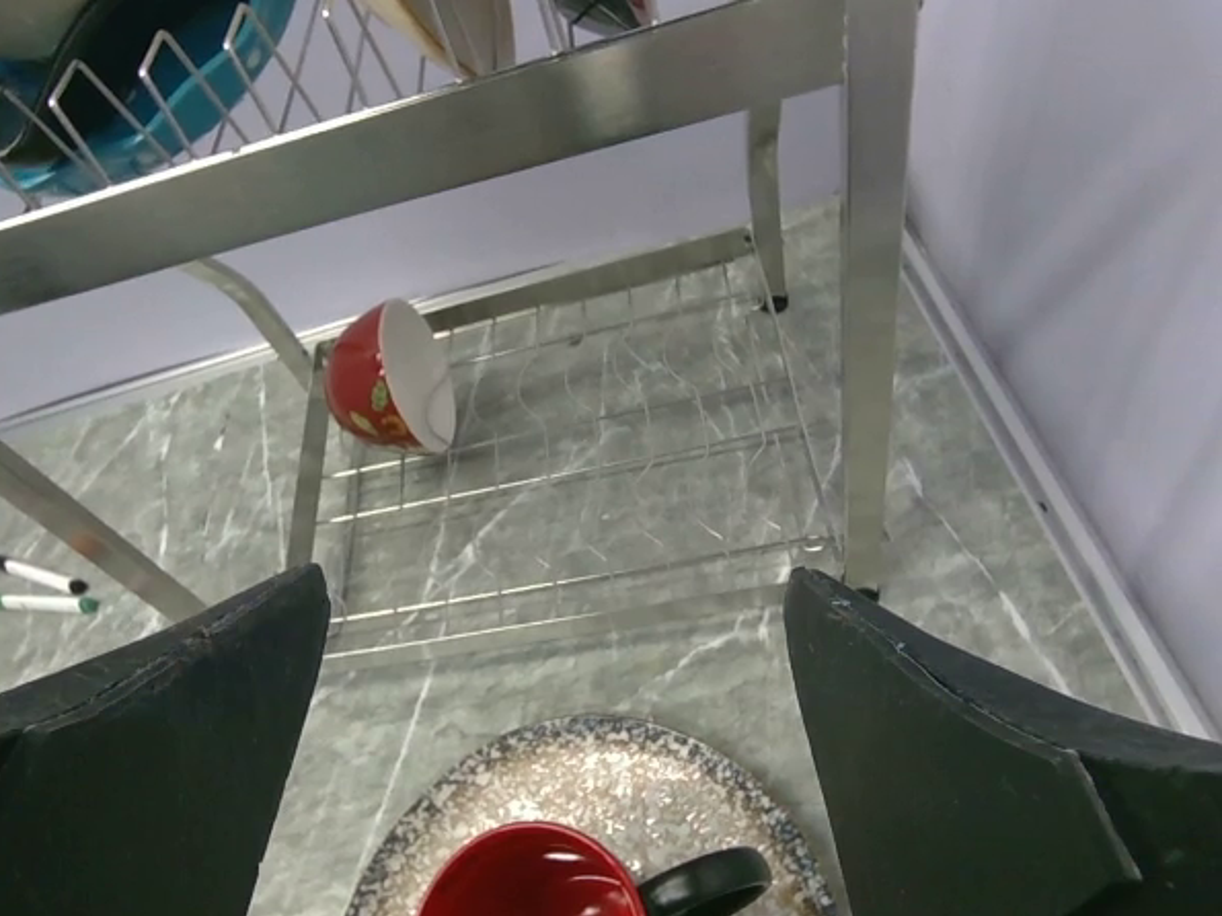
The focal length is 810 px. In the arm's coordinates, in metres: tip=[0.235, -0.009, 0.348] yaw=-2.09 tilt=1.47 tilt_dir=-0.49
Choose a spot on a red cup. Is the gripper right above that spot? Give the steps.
Red cup: at (535, 904)
Going straight down, the gripper lands at: (724, 844)
Offset right in the image ≈ -0.110 m
Offset up in the image ≈ -0.013 m
Image right, in the arm's axes = (cos(yaw), sin(yaw)) = (cos(-2.09), sin(-2.09)) = (-0.496, -0.868)
Image up, in the arm's axes = (-sin(yaw), cos(yaw)) = (0.868, -0.496)
Move = offset right × image right + offset up × image up = -0.110 × (-0.496, -0.868) + (-0.013) × (0.868, -0.496) = (0.043, 0.102) m
Target = tip + move = (0.235, -0.009) + (0.043, 0.102) = (0.278, 0.093) m
Length of the move = √(0.043² + 0.102²) = 0.111 m
Lined up (within 0.02 m)? 0.111 ≥ 0.02, so no
